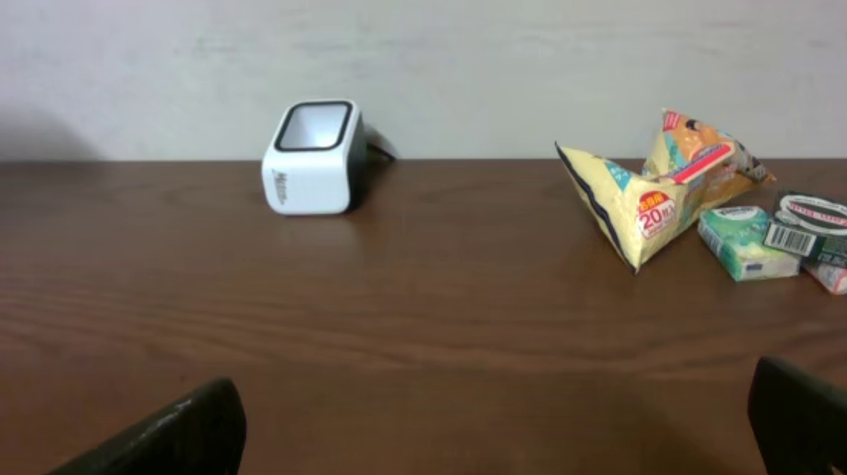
(1) distance left right from fingers to the packet at pixel (731, 228)? Use a full sentence.
Solution: In the left-right direction, the packet at pixel (731, 228) is displaced from the claw by 0.203 m right.
(2) What is the projected distance from the fingertips to the yellow-orange snack bag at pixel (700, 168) along the approach direction? Use a full sentence.
Solution: The yellow-orange snack bag lies ahead of the gripper tips, along the gripper axis, by 0.346 m.
(3) Robot, how far are your fingertips from the barcode label at pixel (786, 240)? Use a full sentence.
Solution: Measured at the fingertips, my distance to the barcode label at pixel (786, 240) is 0.363 m.
(4) Q: lateral offset of the yellow-orange snack bag from the end effector's fingertips. Use a full sentence.
Solution: The horizontal offset in the image from the tool tip to the yellow-orange snack bag is 0.186 m right.
(5) What advance is still needed to bring the fingertips level with the packet at pixel (731, 228)? Use a full sentence.
Solution: Depth-wise, along the approach, the packet at pixel (731, 228) lies in front of the fingers by 0.305 m.
